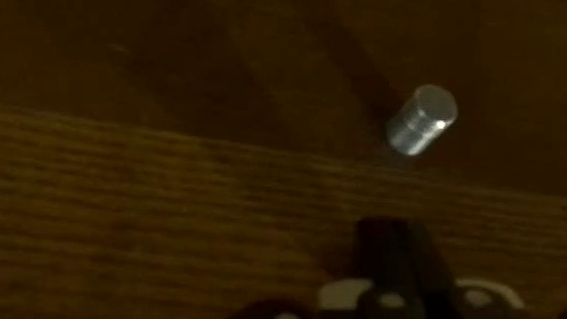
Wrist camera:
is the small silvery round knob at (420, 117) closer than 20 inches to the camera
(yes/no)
Yes
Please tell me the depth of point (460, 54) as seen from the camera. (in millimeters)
250
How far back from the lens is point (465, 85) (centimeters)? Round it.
24
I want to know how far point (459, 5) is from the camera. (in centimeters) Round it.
26
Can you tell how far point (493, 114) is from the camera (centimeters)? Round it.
24
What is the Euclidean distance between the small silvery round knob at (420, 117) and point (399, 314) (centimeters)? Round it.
10
